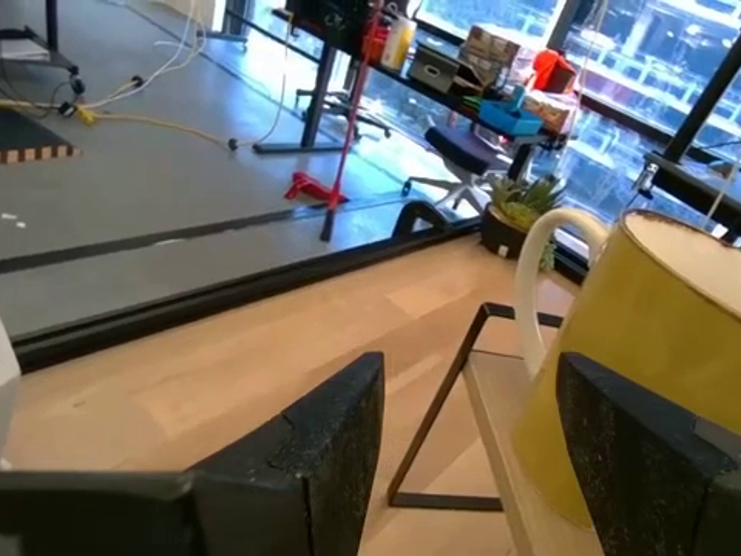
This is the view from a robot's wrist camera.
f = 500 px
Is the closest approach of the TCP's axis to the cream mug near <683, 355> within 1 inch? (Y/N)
N

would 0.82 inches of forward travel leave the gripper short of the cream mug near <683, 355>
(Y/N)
Y

